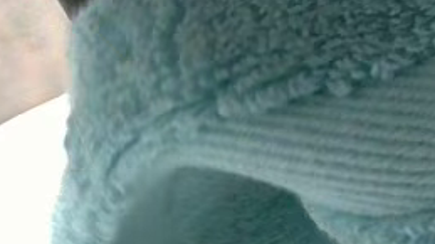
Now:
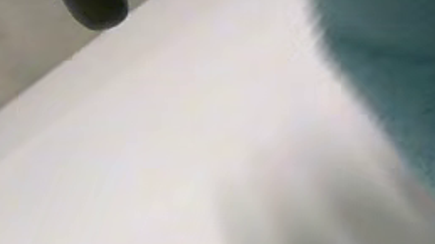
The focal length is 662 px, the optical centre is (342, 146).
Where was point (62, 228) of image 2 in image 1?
[16, 239]
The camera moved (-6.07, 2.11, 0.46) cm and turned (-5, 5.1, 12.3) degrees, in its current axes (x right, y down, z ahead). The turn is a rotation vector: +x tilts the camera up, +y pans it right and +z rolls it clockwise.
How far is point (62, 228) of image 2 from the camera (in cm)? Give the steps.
Same point in image 1: (16, 239)
Lens distortion: small
With the camera's turn undone = (16, 239) rotated by (5, -5.1, -12.3) degrees = (-33, 260)
Parallax in x = -33 - 62 = -95 px
Pixels from centre = -33 - 342 = -375 px
Depth = (focal length * move right - pixels from centre * move ahead) / parallax = (662 * (-6.07) - (-375) * 0.46) / (-95) = (-4018.34 - (-172.5)) / (-95) = -3845.84 / (-95) = 40.5 cm
